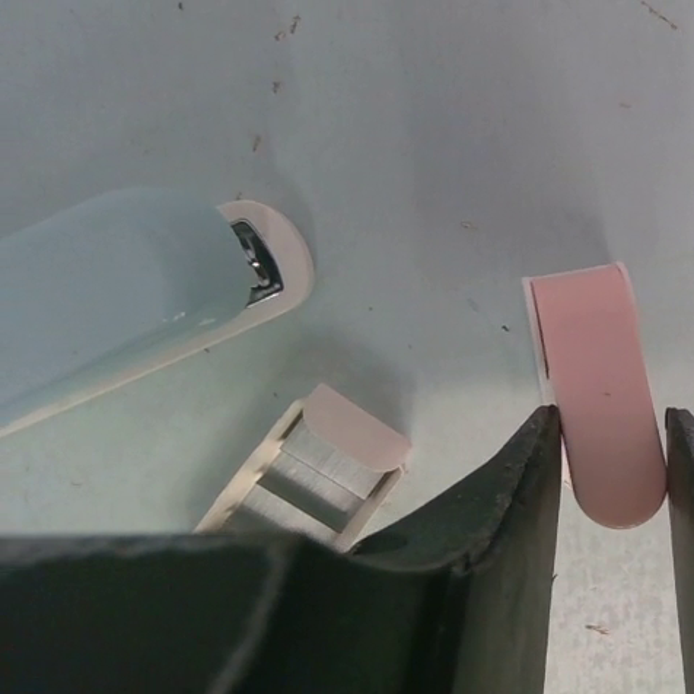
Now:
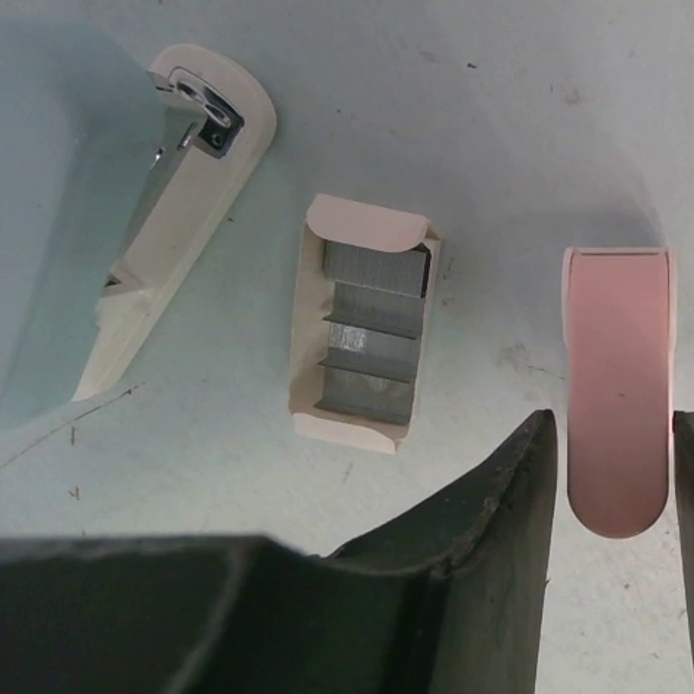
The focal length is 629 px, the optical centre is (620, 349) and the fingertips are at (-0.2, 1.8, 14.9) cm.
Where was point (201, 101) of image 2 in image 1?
[253, 255]
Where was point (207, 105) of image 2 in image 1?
[257, 261]
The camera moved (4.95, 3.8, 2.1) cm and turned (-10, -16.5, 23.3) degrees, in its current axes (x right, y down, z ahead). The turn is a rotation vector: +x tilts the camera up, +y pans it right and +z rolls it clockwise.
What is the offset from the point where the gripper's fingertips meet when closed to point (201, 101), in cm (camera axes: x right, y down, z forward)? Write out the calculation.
Same point in image 1: (253, 255)
Lens distortion: small
Corrected for the turn = (253, 255) rotated by (10, 16.5, -23.3) degrees = (430, 266)
Shift in x = 430 − 201 = 229 px
Pixels from centre = 430 − 620 = -190 px
Depth = (focal length × move right − pixels from centre × move ahead) ÷ shift = (629 × 4.95 − (-190) × 2.1) ÷ 229 = (3113.55 − (-399)) ÷ 229 = 3512.55 ÷ 229 = 15.3 cm
Right of the camera = (x − centre x) × depth ÷ focal length = (201 − 620) × 15.3 ÷ 629 = -10.2 cm
Down from the camera = (y − centre y) × depth ÷ focal length = (101 − 349) × 15.3 ÷ 629 = -6.0 cm
Offset = (right, down, depth) − fingertips = (-10.2, -6.0, 15.3) − (-0.2, 1.8, 14.9) = (-10.0, -7.8, 0.4) cm
If I closed now, would that point be between the fingertips? no
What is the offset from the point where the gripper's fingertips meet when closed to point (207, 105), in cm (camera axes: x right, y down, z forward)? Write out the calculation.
Same point in image 1: (257, 261)
Lens distortion: small
Corrected for the turn = (257, 261) rotated by (10, 16.5, -23.3) degrees = (436, 269)
Shift in x = 436 − 207 = 229 px
Pixels from centre = 436 − 620 = -184 px
Depth = (focal length × move right − pixels from centre × move ahead) ÷ shift = (629 × 4.95 − (-184) × 2.1) ÷ 229 = (3113.55 − (-386.4)) ÷ 229 = 3499.95 ÷ 229 = 15.3 cm
Right of the camera ≈ -10.2 cm
Down from the camera ≈ -6.0 cm
Offset = (right, down, depth) − fingertips = (-10.2, -6.0, 15.3) − (-0.2, 1.8, 14.9) = (-10.0, -7.8, 0.4) cm
If I closed now, would that point be between the fingertips? no
